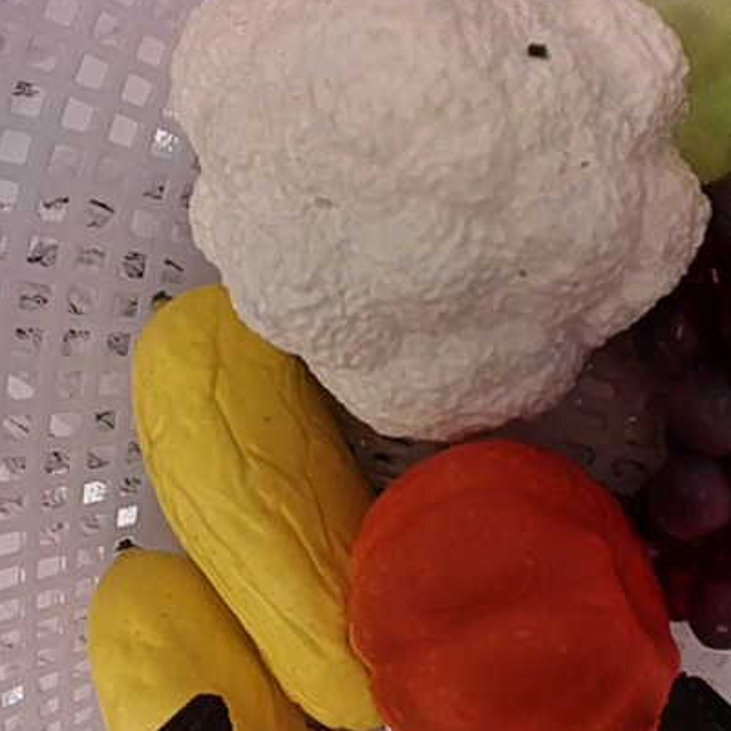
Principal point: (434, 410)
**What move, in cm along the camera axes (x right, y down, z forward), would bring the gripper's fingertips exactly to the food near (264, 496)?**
(-3.8, -3.3, 3.8)

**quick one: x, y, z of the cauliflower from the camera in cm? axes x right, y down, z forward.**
(0.2, -3.3, 9.3)

